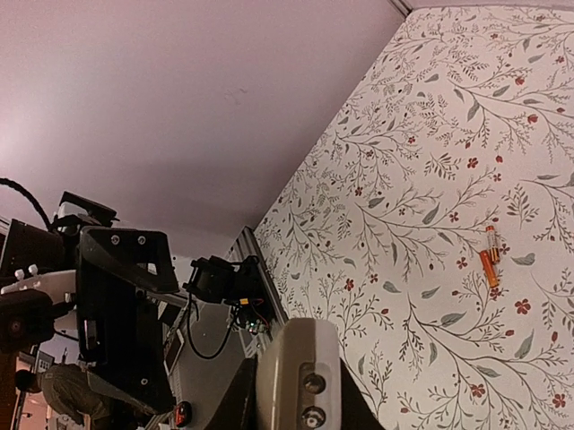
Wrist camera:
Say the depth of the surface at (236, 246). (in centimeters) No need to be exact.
around 81 centimeters
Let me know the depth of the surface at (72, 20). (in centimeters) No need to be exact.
around 44 centimeters
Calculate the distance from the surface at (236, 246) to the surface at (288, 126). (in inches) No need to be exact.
around 14 inches
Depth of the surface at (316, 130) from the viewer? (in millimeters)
around 747 millimeters
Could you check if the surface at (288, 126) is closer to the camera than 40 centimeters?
no
